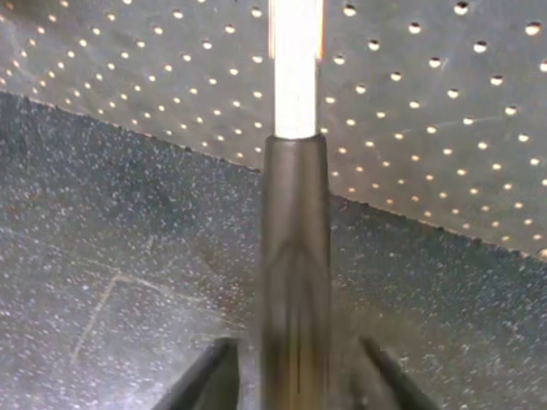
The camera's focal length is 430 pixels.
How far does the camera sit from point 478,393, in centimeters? Point 478,393 sits about 23.8 centimeters away.
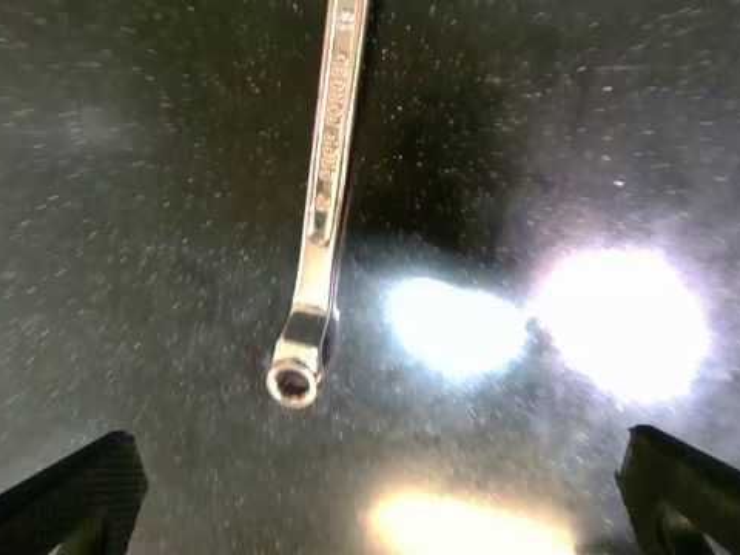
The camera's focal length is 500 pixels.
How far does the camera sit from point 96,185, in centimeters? Point 96,185 sits about 18.3 centimeters away.
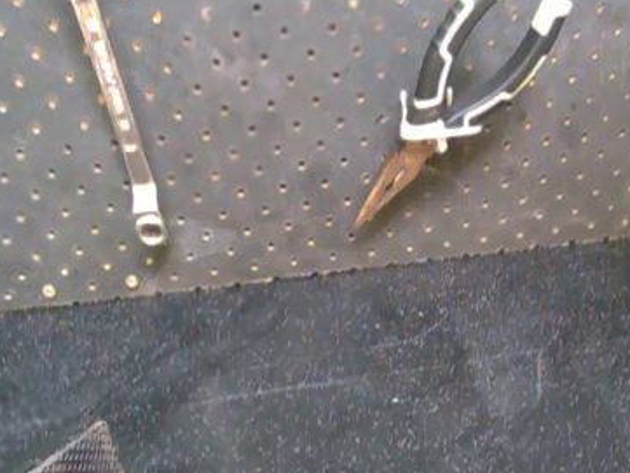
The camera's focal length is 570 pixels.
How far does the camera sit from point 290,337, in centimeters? Point 290,337 sits about 33.4 centimeters away.
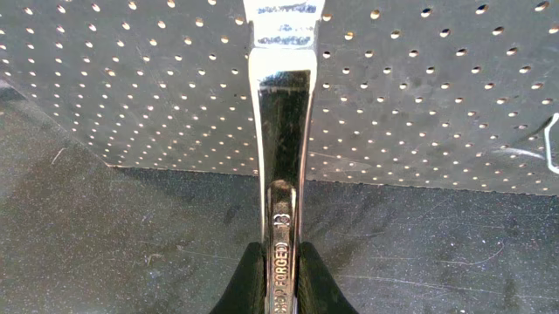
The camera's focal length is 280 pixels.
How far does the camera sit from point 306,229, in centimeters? Point 306,229 sits about 29.7 centimeters away.
